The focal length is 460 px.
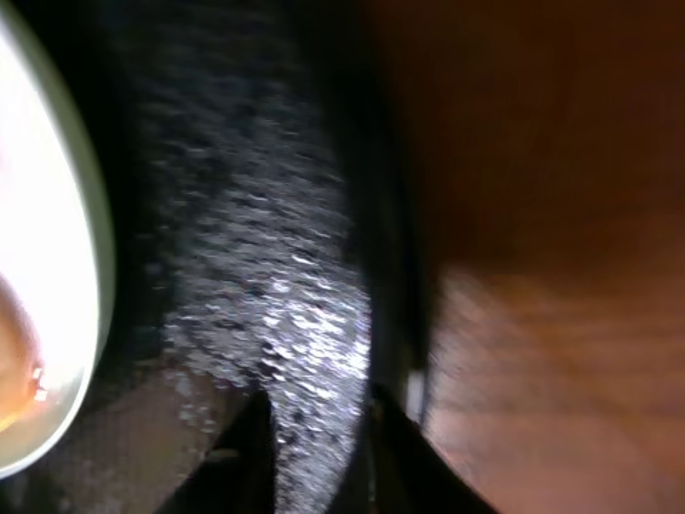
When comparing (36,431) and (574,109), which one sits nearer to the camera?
(574,109)

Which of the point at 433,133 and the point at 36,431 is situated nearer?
the point at 433,133

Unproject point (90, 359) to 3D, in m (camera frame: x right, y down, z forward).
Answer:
(-0.071, 0.029, 0.126)

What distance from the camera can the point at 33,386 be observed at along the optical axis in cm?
13.2

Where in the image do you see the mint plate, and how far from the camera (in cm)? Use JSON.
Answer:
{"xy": [12, 170], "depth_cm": 11.1}

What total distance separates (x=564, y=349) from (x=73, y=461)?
0.161 meters

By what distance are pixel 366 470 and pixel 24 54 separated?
0.140 meters

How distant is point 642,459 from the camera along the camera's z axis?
12.7 cm

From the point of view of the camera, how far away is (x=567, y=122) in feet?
0.340

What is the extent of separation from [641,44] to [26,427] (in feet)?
0.617

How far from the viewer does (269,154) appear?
0.110 metres

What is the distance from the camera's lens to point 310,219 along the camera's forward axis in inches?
4.48

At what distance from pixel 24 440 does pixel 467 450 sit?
0.134 metres

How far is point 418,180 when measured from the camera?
113 millimetres

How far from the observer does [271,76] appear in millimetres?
104

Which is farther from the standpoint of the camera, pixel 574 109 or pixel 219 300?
pixel 219 300

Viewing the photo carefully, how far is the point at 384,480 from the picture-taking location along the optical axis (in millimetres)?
72

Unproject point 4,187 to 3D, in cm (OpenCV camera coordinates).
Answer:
(-8.7, -1.8, 11.2)
